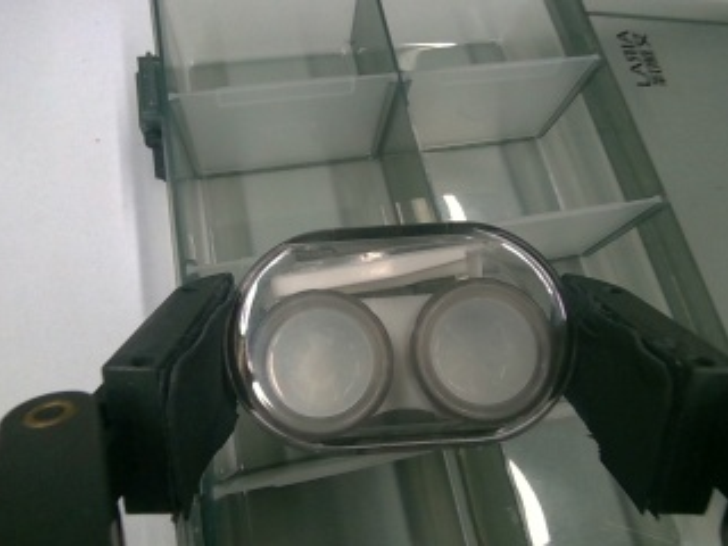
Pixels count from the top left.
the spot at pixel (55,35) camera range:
17.6 cm
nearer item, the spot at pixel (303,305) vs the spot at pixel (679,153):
the spot at pixel (303,305)
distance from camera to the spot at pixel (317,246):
7.9 cm
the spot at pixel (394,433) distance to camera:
7.4 cm
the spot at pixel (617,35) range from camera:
18.4 cm
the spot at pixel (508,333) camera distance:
7.7 cm
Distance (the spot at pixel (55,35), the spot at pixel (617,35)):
20.6 cm
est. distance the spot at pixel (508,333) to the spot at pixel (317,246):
3.3 cm
